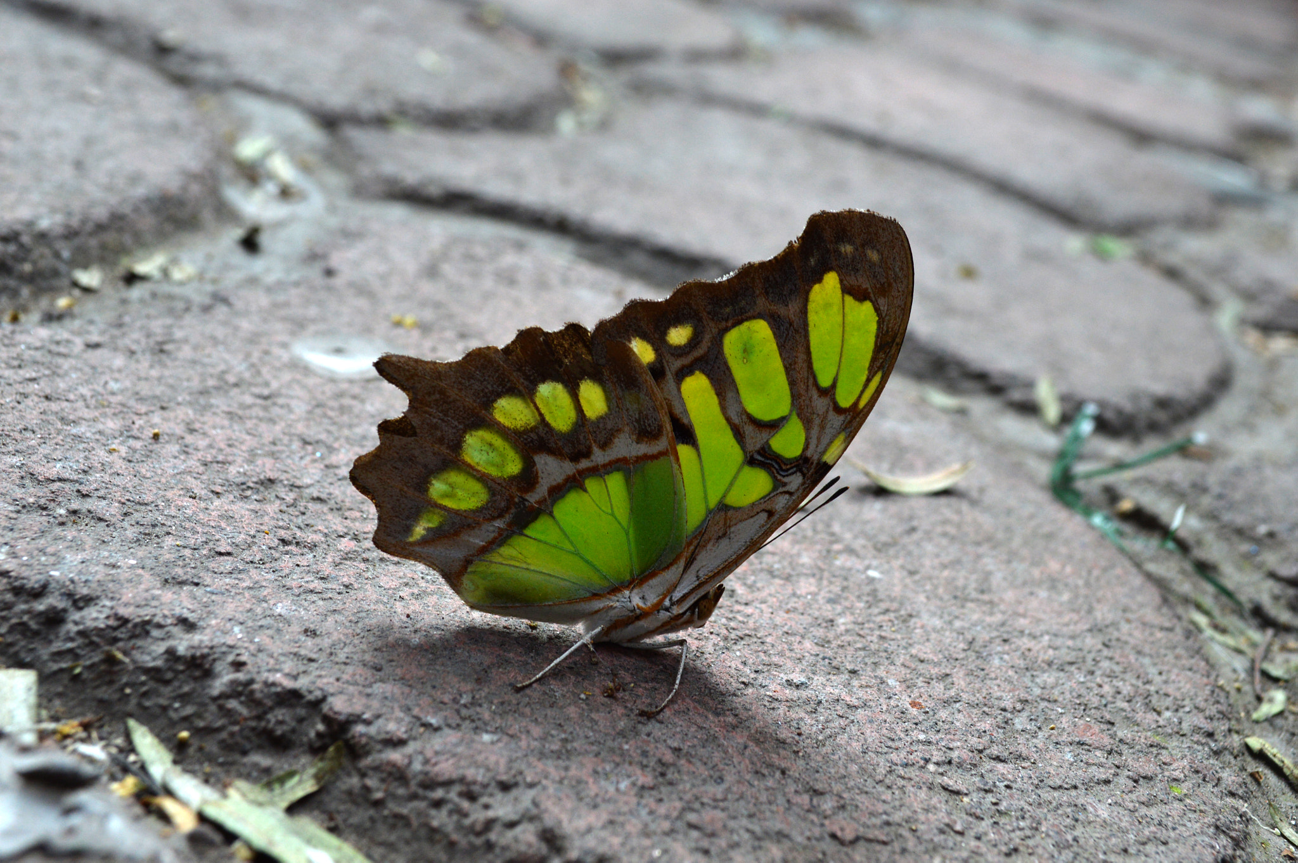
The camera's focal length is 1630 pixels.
**When you look at this picture and think about how far things are from the camera, which would you say is nearer, the butterfly at 642,440 or the dried leaf fragment at 915,481?**
the butterfly

